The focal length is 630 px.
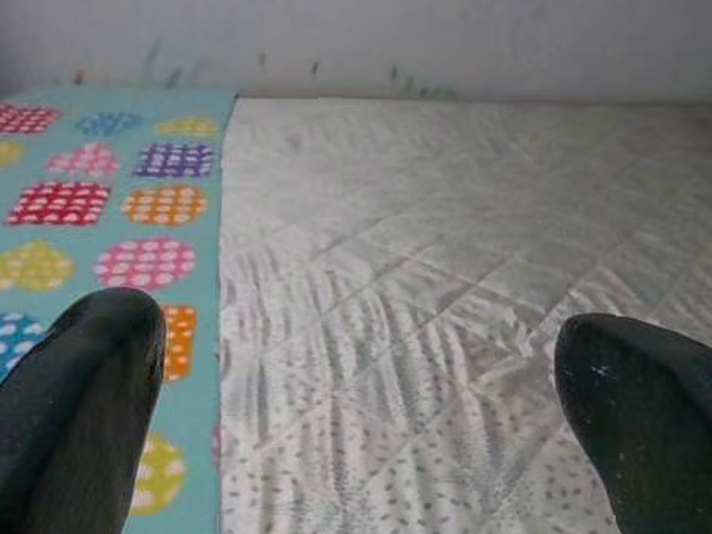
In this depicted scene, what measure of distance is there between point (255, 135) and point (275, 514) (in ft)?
2.80

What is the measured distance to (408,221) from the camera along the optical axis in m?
0.95

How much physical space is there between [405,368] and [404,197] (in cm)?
42.1

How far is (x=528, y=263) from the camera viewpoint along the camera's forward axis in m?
0.87

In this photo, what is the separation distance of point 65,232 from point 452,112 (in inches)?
34.45

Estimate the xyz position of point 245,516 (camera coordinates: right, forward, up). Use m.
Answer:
(-0.087, 0.492, -0.198)

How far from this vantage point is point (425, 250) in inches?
34.41

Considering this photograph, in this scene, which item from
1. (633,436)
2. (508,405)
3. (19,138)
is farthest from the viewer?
(19,138)

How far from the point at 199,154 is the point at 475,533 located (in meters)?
0.82

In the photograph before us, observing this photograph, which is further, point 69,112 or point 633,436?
point 69,112

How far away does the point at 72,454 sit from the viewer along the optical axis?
2.55 inches

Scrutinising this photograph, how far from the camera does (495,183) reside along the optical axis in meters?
1.09

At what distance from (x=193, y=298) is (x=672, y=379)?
0.71 meters

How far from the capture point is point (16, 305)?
2.325ft

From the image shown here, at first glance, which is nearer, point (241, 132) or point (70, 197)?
point (70, 197)

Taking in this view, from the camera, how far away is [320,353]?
0.67m

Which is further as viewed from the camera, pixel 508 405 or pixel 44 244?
pixel 44 244

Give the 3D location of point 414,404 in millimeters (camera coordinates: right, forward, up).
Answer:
(57, 614, -134)

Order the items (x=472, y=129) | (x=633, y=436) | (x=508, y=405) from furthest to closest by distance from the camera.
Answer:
1. (x=472, y=129)
2. (x=508, y=405)
3. (x=633, y=436)

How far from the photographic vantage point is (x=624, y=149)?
4.226 ft

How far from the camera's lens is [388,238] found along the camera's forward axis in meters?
0.90

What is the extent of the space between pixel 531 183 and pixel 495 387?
553mm

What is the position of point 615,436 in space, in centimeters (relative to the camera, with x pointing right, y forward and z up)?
(3.5, 8.6, -2.3)
